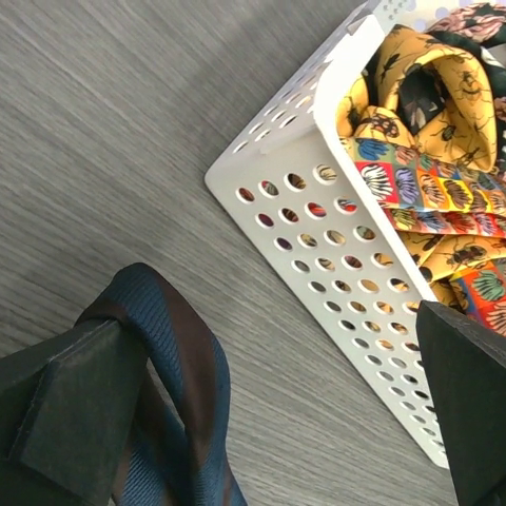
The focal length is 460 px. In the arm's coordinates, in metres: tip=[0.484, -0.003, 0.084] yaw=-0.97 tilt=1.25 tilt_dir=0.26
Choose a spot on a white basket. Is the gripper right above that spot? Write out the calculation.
White basket: at (286, 144)
Where the gripper would land: (173, 322)
Gap right in the image ≈ 0.001 m
Gap up in the image ≈ 0.060 m
Image right, in the arm's axes = (cos(yaw), sin(yaw)) = (cos(-0.97), sin(-0.97)) = (0.565, -0.825)
Image up, in the arm's axes = (-sin(yaw), cos(yaw)) = (0.825, 0.565)
Move = gap right × image right + gap up × image up = 0.001 × (0.565, -0.825) + 0.060 × (0.825, 0.565) = (0.050, 0.033) m
Goal = tip + move = (0.484, -0.003) + (0.050, 0.033) = (0.534, 0.030) m
Distance to move = √(0.050² + 0.033²) = 0.060 m
Lined up (within 0.02 m)? 0.060 ≥ 0.02, so no
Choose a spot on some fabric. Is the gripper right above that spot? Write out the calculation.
Fabric: at (177, 473)
Where the gripper would land: (173, 322)
Gap right in the image ≈ -0.007 m
Gap up in the image ≈ -0.056 m
Image right, in the arm's axes = (cos(yaw), sin(yaw)) = (cos(-0.97), sin(-0.97)) = (0.565, -0.825)
Image up, in the arm's axes = (-sin(yaw), cos(yaw)) = (0.825, 0.565)
Move = gap right × image right + gap up × image up = -0.007 × (0.565, -0.825) + (-0.056) × (0.825, 0.565) = (-0.050, -0.026) m
Goal = tip + move = (0.484, -0.003) + (-0.050, -0.026) = (0.434, -0.029) m
Distance to move = √((-0.050)² + (-0.026)²) = 0.056 m
Lined up (within 0.02 m)? 0.056 ≥ 0.02, so no
